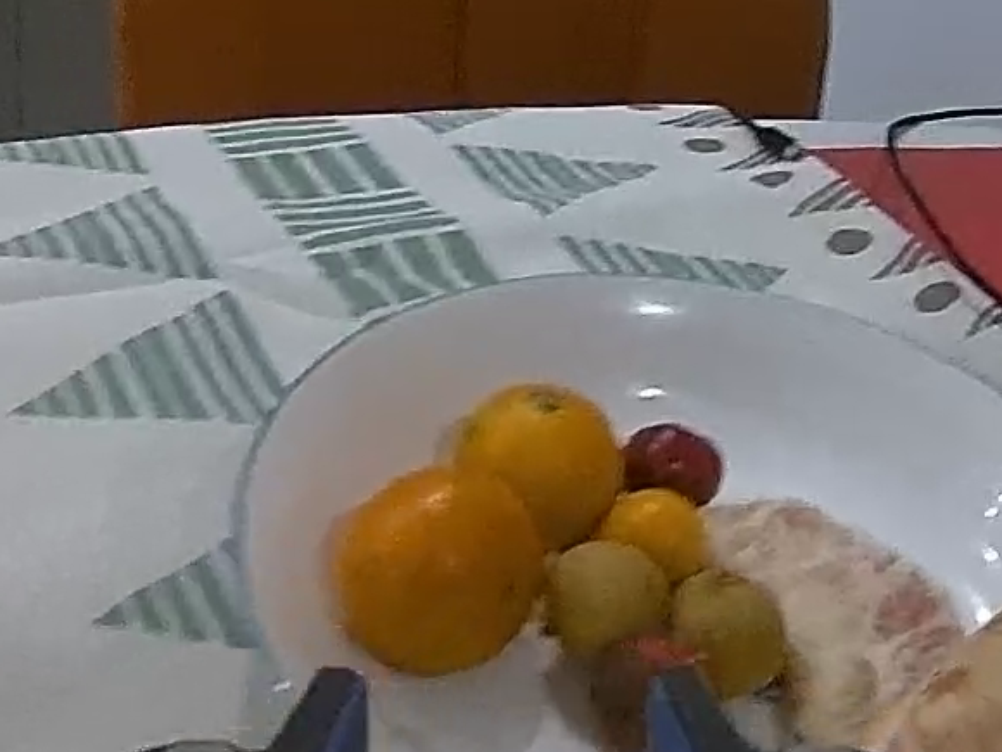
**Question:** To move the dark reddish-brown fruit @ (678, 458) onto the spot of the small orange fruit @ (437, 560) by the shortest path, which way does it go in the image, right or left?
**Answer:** left

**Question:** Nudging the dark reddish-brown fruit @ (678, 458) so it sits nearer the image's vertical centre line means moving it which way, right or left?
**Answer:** left

